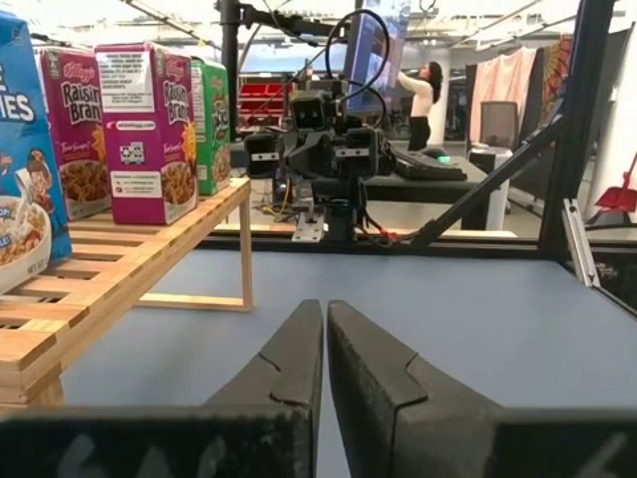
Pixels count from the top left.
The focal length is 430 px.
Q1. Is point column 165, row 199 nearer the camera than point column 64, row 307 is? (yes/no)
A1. no

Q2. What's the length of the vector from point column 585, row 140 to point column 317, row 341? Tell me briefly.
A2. The 3D distance between point column 585, row 140 and point column 317, row 341 comes to 773 millimeters.

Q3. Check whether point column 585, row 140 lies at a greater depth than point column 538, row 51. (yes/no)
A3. no

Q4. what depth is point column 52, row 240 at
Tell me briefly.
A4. Seen from the camera, point column 52, row 240 lies at a depth of 212 millimeters.

